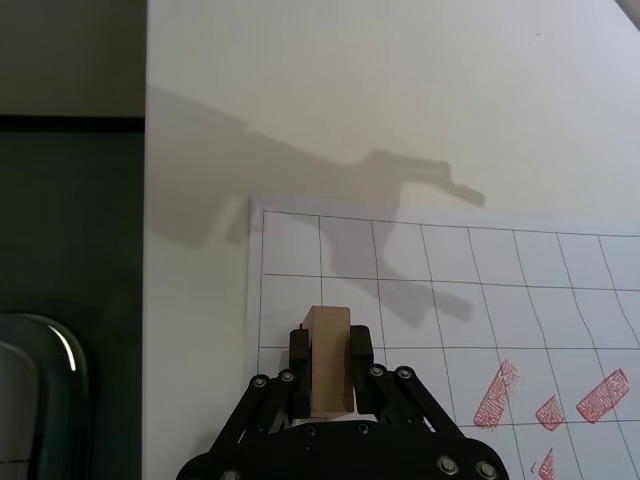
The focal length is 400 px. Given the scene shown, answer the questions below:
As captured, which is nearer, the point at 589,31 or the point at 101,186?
the point at 589,31

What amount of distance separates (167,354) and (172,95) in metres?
0.172

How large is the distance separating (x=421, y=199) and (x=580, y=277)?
0.107 metres

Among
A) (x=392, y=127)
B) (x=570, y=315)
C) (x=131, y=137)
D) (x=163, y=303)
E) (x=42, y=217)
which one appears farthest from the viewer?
(x=131, y=137)

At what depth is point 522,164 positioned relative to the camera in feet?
0.898

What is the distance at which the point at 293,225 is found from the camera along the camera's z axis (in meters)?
0.230

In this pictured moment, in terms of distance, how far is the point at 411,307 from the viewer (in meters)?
0.218

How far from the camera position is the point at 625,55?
33.8 cm

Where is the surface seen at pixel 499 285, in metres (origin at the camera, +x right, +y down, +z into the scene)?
(0.107, 0.027, 0.231)

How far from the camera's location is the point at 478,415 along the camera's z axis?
19.7cm

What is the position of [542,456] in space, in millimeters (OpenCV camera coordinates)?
(110, 107, 192)

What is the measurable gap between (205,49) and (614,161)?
30.9cm

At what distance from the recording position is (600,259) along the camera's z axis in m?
0.245

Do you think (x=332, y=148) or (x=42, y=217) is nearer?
(x=332, y=148)

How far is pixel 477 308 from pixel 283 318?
110 mm

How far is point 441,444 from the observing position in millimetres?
104

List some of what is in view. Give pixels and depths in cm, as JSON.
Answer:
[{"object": "stamp", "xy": [329, 365], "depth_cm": 16.2}]

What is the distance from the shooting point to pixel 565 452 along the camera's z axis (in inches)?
7.65
